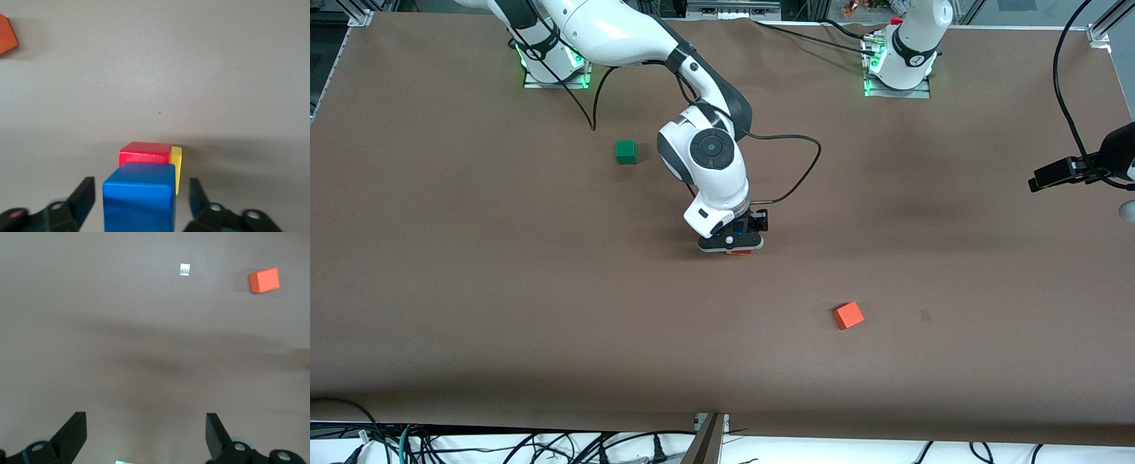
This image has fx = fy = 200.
L/R of the small pale tag located at (184, 269) w.r.t. gripper = right
remaining TCP advance to the small pale tag located at (184, 269) = 0.384 meters
Wrist-cam up/down from the gripper's centerline toward the small pale tag located at (184, 269) = up
